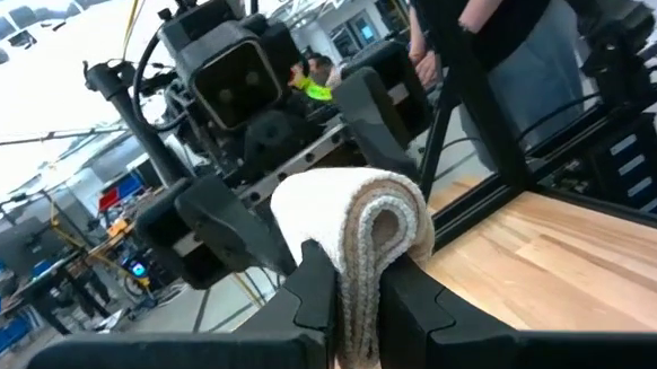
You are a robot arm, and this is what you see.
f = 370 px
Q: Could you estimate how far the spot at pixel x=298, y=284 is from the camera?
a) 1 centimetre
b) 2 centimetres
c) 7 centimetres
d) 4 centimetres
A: c
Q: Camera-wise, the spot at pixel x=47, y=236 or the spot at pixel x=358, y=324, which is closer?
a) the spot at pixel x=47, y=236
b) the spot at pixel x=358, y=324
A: b
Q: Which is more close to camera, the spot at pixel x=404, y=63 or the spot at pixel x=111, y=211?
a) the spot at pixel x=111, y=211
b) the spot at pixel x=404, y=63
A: b
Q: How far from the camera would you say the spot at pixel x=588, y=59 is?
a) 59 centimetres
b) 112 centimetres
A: a
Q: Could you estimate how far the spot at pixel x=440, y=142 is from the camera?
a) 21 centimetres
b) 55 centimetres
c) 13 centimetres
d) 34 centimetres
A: b
